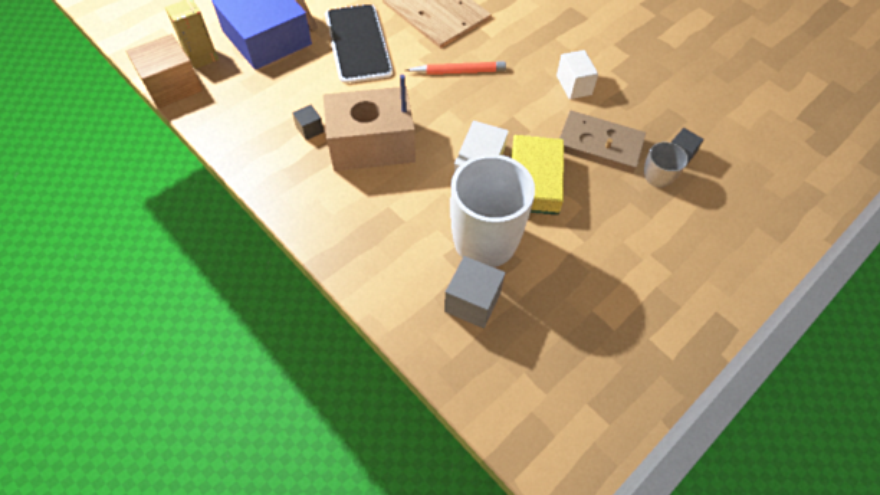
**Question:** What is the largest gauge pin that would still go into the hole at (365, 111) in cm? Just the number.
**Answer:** 3.7

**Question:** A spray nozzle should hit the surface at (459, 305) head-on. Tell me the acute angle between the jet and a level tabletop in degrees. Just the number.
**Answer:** 1

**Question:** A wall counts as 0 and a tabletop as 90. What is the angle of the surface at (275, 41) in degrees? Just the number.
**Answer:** 0

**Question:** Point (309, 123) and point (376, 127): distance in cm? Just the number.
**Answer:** 10.3

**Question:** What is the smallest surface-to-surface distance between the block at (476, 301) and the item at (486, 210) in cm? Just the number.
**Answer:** 1.5

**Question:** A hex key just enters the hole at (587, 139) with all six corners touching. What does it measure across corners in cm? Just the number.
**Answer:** 2.2

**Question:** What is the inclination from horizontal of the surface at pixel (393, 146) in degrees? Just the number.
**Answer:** 90

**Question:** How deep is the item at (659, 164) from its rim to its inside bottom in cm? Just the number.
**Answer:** 4.0

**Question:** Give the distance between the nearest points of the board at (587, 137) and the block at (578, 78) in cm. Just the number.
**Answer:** 3.3

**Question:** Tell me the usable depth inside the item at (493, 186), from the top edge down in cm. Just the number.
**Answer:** 10.2

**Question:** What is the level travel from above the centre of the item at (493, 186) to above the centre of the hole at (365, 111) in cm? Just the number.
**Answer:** 20.8

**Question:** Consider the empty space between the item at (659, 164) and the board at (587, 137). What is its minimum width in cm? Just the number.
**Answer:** 1.0

